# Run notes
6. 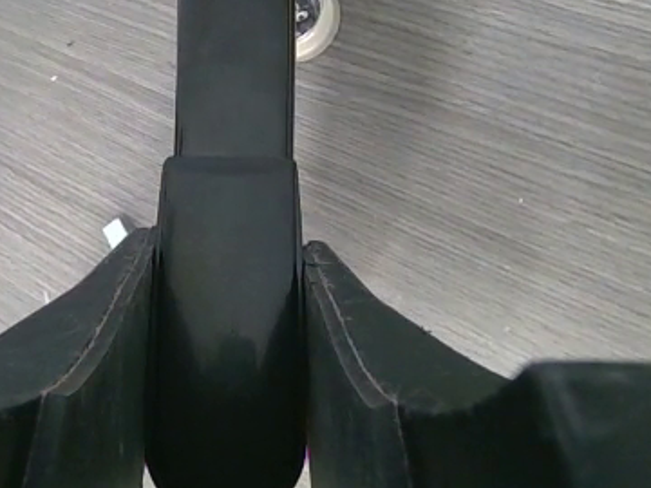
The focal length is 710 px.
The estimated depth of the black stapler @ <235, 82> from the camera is 135 mm.
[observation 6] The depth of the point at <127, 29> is 336 mm.
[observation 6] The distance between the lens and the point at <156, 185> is 335 mm.
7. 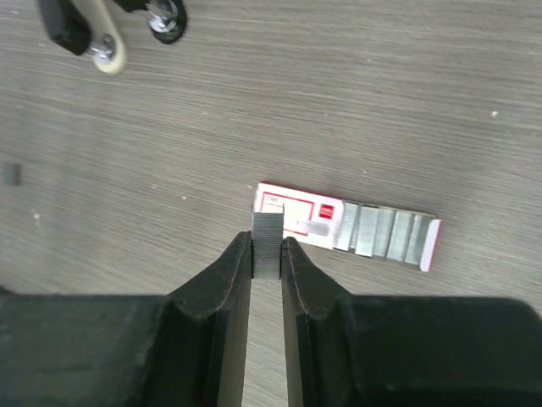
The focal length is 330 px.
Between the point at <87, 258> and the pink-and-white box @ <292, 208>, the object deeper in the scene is the point at <87, 258>.
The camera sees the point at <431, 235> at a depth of 229 mm.
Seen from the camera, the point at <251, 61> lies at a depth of 273 mm.
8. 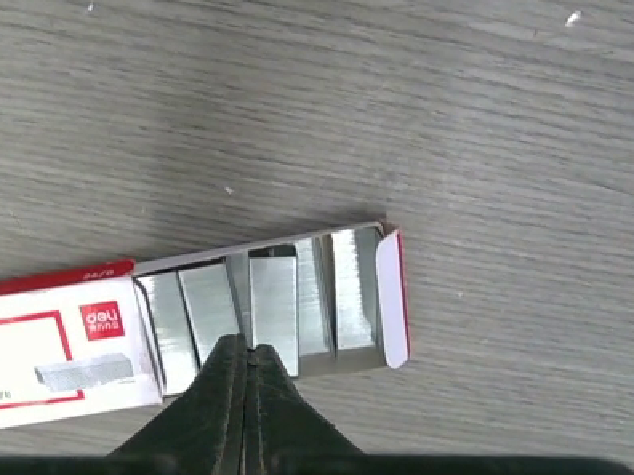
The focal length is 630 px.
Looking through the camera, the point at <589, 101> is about 164 mm away.
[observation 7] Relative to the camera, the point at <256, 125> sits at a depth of 274 mm.
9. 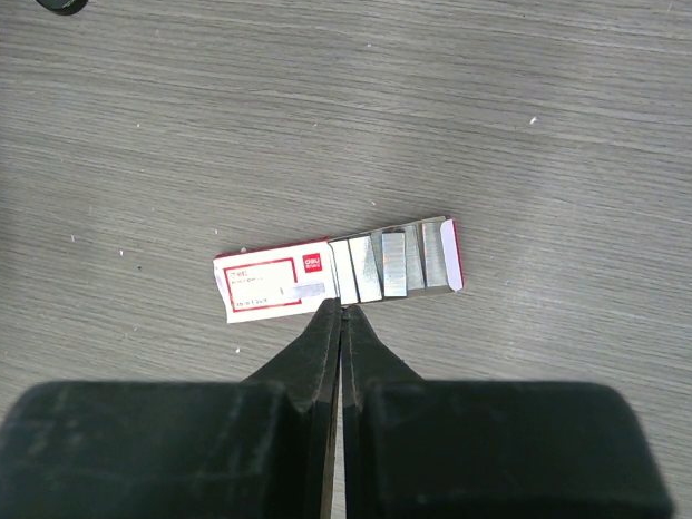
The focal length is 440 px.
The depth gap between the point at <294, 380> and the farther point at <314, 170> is 161 mm.
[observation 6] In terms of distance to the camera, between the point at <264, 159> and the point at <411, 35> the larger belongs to the point at <411, 35>.
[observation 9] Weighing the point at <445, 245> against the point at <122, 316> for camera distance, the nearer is the point at <445, 245>.
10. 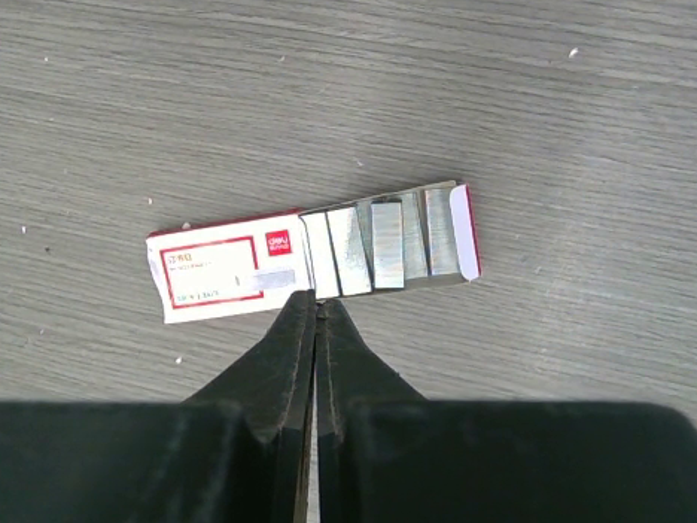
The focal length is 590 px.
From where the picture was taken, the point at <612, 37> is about 218 mm away.
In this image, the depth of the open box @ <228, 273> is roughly 244 mm.
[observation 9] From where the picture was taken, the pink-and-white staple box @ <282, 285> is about 244 mm away.
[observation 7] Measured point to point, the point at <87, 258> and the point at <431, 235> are 329 mm apart.
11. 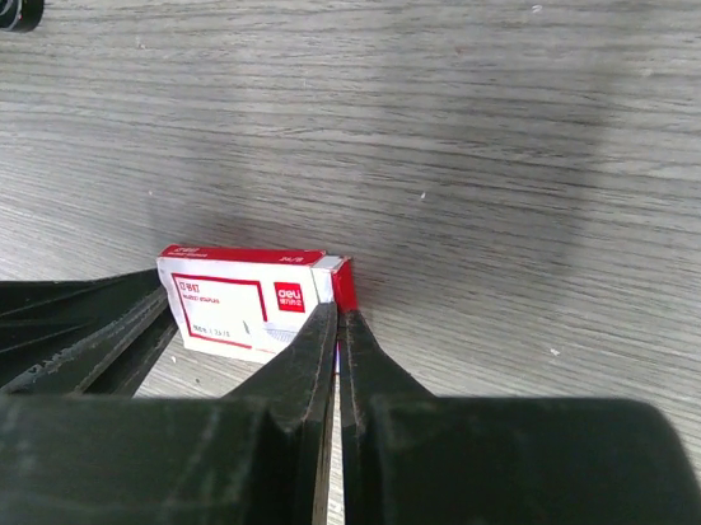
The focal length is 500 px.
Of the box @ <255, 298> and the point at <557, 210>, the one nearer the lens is the point at <557, 210>.
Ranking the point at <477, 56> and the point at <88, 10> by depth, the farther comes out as the point at <88, 10>.
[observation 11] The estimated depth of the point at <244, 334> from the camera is 169 mm.
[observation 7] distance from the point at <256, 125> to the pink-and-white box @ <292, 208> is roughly 76 mm
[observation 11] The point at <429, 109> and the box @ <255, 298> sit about 80 mm from each other.
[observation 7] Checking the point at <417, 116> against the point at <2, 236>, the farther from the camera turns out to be the point at <2, 236>.
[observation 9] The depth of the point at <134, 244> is 268 mm.
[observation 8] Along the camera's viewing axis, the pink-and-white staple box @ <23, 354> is 156 mm out.
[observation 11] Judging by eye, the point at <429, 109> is 120 mm from the camera.
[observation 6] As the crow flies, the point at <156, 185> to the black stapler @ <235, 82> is 210 mm.
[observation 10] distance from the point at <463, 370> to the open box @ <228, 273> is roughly 108 mm
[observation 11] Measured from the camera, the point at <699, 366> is 114 mm away.
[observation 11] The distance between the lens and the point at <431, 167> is 126 mm.
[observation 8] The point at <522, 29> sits 157 mm from the camera.
